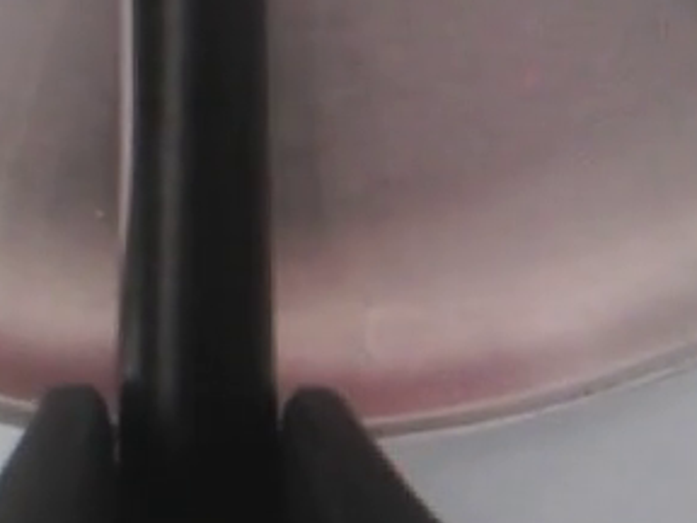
Find the distance between the surface at (579, 223) and the camera.
[1] 0.357 m [2] 0.035 m [3] 0.075 m [4] 0.164 m
-> [4]
How far away does the surface at (690, 158) sit from the point where this was shot?
[1] 0.527 m [2] 0.941 m [3] 0.295 m [4] 0.165 m
-> [4]
depth from camera for the surface at (148, 466)
[1] 0.935 m [2] 0.209 m [3] 0.443 m [4] 0.099 m
-> [4]
Measure how much further back the surface at (553, 470) is relative to the surface at (255, 250).
[1] 0.052 m [2] 0.104 m [3] 0.207 m [4] 0.414 m
-> [1]
